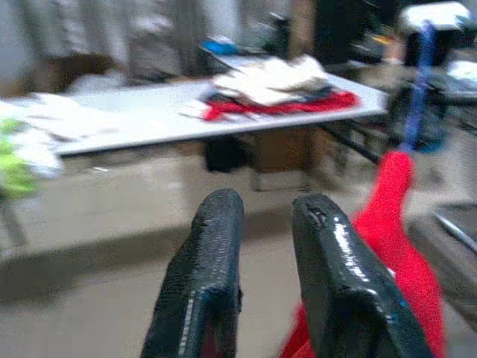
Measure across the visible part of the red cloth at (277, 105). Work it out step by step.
True size ≈ 49.4 cm
Endpoints: (207, 111), (357, 100)
Size in pixels = √((357 − 207)² + (111 − 100)²) = 150 px
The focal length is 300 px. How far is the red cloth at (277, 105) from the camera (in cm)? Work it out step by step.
Distance from the camera = focal length × true size / size in pixels = 300 × 49.4 / 150 = 98.8 cm
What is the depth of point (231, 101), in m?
0.99
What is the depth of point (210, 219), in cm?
7.5
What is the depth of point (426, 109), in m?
0.29
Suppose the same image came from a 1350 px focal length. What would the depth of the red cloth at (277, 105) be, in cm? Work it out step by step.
Distance from the camera = focal length × true size / size in pixels = 1350 × 49.4 / 150 = 444.6 cm
